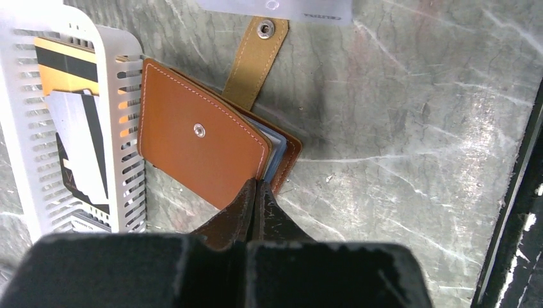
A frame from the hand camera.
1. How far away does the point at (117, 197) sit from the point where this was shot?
Approx. 189 millimetres
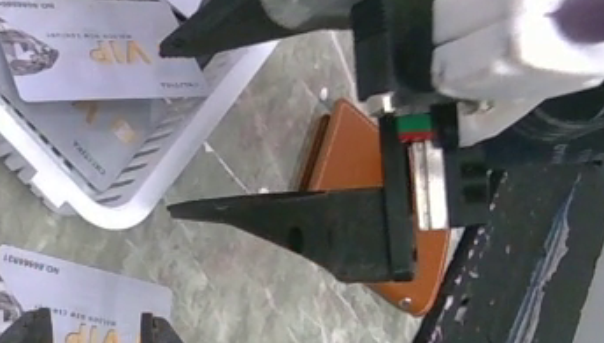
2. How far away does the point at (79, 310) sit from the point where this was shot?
Approx. 299 millimetres
